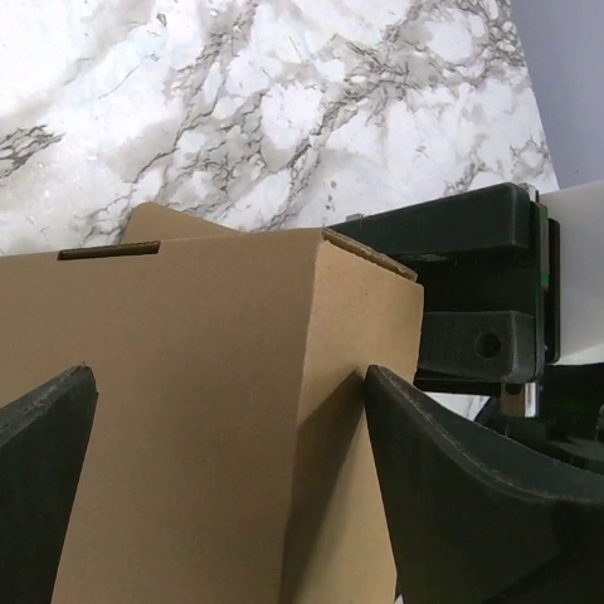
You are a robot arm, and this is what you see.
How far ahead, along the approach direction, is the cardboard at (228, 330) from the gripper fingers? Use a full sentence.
The fingertips would come level with the cardboard at (228, 330) after a forward move of 7 millimetres.
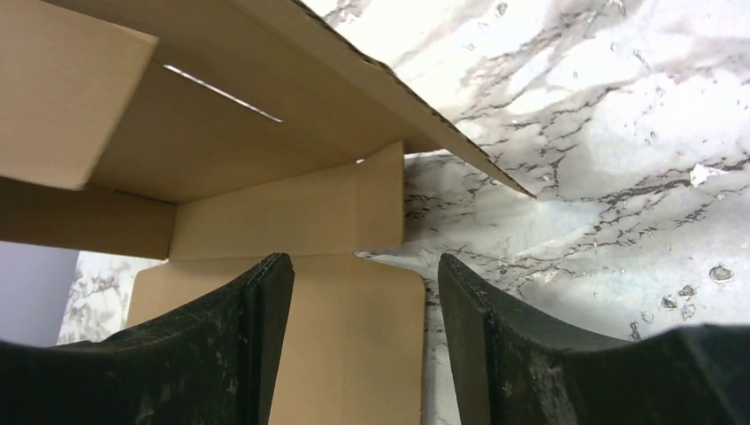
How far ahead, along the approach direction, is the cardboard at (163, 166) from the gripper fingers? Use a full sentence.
The fingertips would come level with the cardboard at (163, 166) after a forward move of 119 millimetres.
